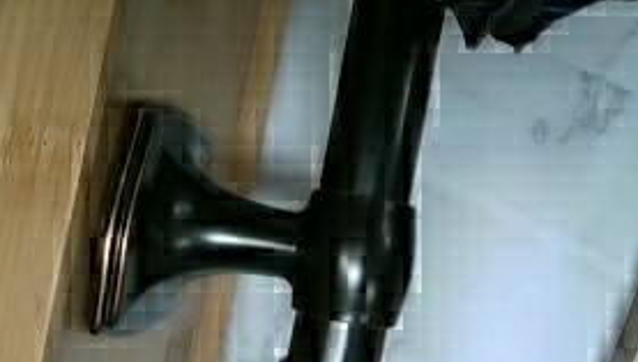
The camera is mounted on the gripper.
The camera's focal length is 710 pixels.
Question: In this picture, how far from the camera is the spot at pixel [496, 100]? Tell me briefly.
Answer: The camera sees the spot at pixel [496, 100] at a depth of 23.5cm.

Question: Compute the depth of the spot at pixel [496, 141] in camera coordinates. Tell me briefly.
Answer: In camera coordinates, the spot at pixel [496, 141] has a depth of 23.5cm.

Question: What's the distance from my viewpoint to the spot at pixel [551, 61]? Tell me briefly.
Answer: The estimated depth of the spot at pixel [551, 61] from the camera is 23.4cm.

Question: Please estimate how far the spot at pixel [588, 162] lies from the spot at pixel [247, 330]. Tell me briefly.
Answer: The 3D distance between the spot at pixel [588, 162] and the spot at pixel [247, 330] comes to 12.6cm.

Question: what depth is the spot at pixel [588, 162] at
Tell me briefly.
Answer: The spot at pixel [588, 162] has a depth from the camera of 23.1cm.

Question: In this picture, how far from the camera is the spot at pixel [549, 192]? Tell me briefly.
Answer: The camera sees the spot at pixel [549, 192] at a depth of 23.2cm.

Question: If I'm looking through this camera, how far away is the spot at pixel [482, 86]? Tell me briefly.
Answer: From where the picture was taken, the spot at pixel [482, 86] is about 23.6cm away.

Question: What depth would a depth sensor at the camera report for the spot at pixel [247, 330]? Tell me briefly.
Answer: Seen from the camera, the spot at pixel [247, 330] lies at a depth of 23.9cm.

